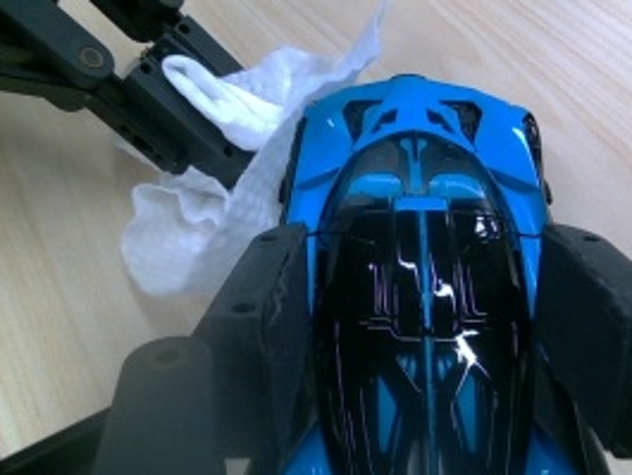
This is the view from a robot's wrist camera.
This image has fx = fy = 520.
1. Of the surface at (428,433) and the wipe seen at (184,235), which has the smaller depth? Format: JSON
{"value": "surface at (428,433)"}
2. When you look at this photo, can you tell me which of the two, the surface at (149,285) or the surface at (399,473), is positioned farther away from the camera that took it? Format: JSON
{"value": "surface at (149,285)"}
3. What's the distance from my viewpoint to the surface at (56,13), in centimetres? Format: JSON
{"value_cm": 11.7}
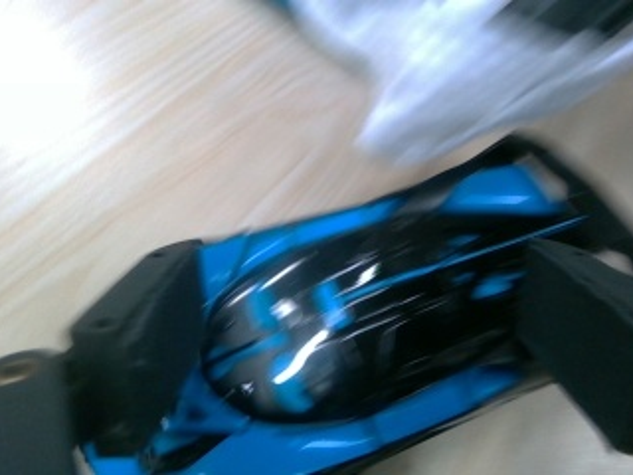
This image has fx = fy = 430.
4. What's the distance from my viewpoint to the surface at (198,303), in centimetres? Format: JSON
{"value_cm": 8.7}
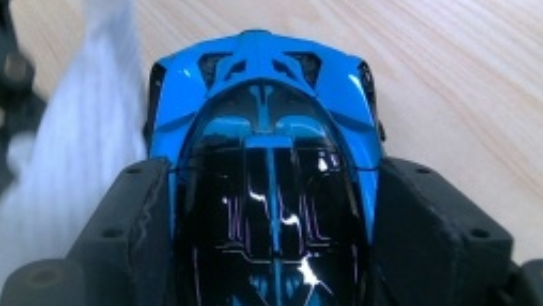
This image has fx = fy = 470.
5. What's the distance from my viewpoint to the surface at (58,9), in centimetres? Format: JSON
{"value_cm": 19.0}
